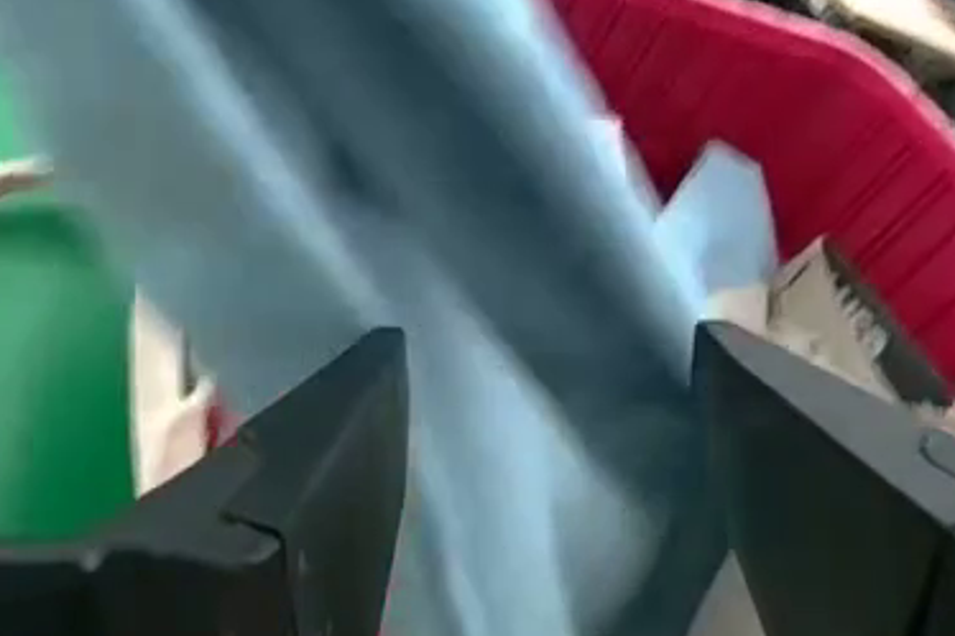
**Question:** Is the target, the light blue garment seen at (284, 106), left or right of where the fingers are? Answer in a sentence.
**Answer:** In the photo, the light blue garment seen at (284, 106) is found to the left of the gripper.

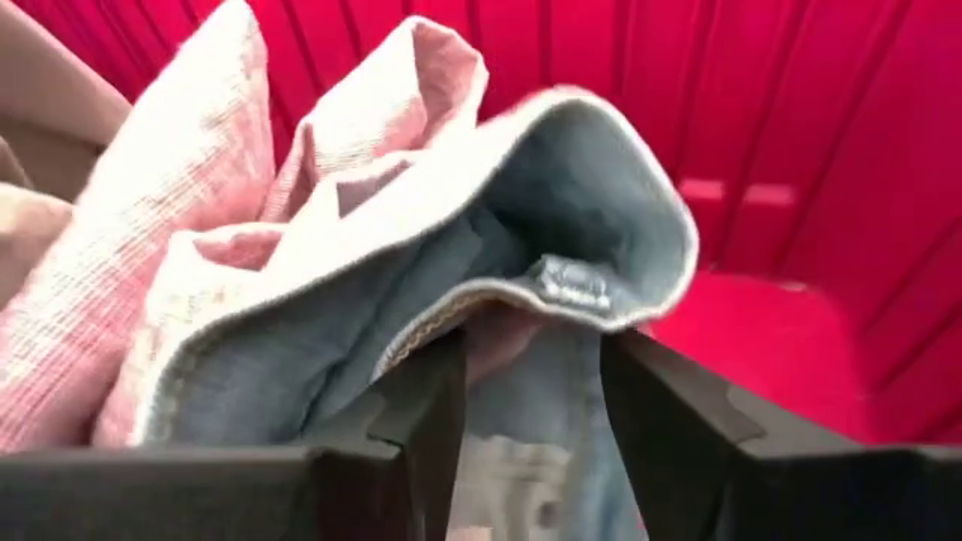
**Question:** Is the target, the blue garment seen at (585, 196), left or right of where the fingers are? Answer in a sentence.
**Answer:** In the photo, the blue garment seen at (585, 196) is found to the right of the gripper.

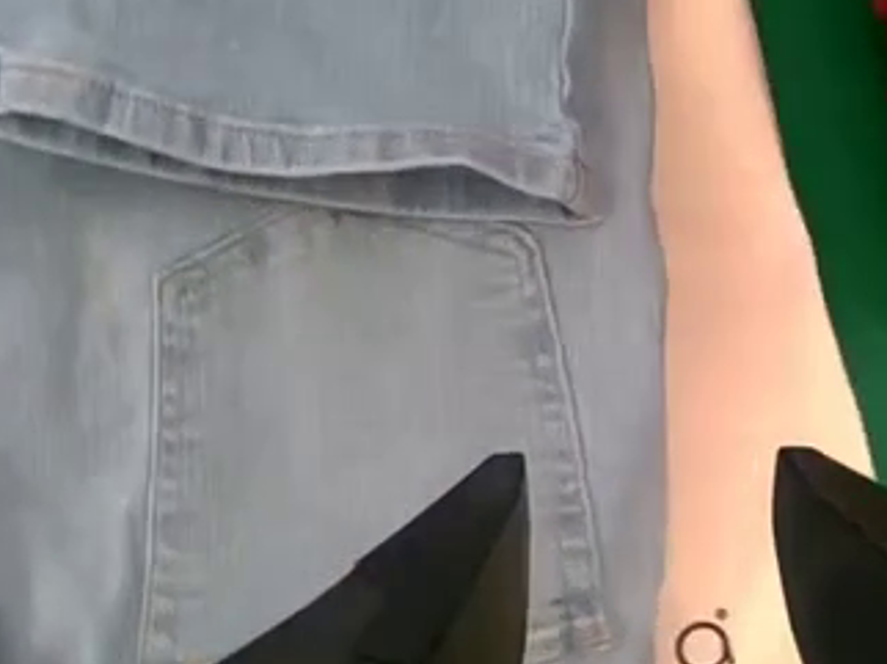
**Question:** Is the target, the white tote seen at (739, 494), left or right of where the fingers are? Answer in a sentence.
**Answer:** In the photo, the white tote seen at (739, 494) is found to the right of the gripper.

